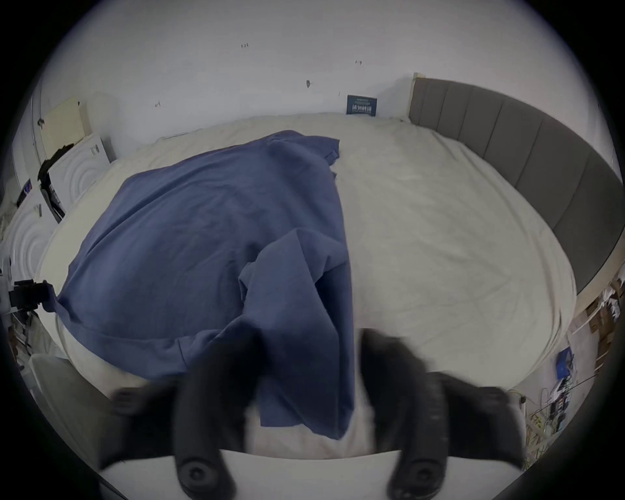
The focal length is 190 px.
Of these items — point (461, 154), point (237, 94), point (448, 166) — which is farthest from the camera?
point (237, 94)

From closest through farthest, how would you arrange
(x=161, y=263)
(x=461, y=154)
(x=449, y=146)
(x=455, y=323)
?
(x=455, y=323) → (x=161, y=263) → (x=461, y=154) → (x=449, y=146)

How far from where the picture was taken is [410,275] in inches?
6.96

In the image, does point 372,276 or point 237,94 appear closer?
point 372,276

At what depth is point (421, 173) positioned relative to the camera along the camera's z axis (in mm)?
316

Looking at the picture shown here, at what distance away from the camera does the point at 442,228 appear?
22.2 cm

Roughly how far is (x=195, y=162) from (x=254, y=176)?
213 millimetres

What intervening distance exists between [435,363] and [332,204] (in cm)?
19.5

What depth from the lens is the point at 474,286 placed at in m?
0.161

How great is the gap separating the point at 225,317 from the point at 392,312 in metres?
0.151

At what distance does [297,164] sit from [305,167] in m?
0.022

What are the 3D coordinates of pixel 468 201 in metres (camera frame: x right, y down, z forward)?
(0.298, -0.094, 0.264)

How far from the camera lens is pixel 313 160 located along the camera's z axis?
25.8 cm

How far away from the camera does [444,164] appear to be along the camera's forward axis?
0.352 m

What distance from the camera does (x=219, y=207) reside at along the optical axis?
0.241m

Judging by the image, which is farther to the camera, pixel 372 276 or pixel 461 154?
pixel 461 154

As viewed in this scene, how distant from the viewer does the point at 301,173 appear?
252 mm

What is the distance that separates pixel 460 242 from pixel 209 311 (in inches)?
12.39

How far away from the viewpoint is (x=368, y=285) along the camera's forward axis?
6.73 inches

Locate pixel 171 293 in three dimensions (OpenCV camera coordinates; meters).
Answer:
(-0.152, 0.046, 0.158)

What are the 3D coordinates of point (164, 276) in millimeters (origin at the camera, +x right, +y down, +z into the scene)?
(-173, 30, 170)

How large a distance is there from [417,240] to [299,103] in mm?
1049
